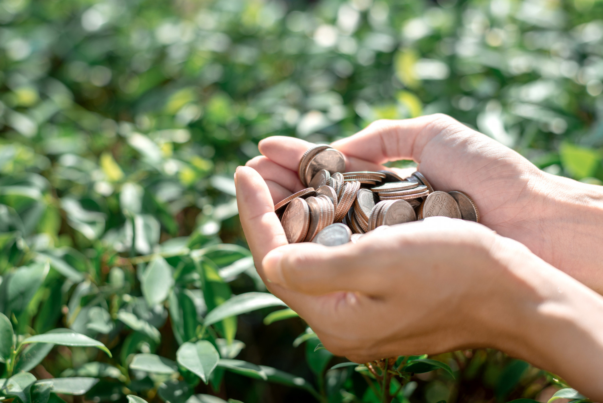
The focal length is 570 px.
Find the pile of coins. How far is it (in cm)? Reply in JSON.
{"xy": [359, 200], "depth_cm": 31.4}
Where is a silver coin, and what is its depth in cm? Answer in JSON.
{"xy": [333, 235], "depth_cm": 28.1}
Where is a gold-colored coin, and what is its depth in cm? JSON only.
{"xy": [296, 220], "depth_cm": 28.9}
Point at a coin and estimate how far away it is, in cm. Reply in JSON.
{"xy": [405, 192], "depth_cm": 31.4}
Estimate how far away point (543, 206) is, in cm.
31.7
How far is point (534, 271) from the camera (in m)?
0.244
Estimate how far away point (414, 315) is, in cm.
23.5
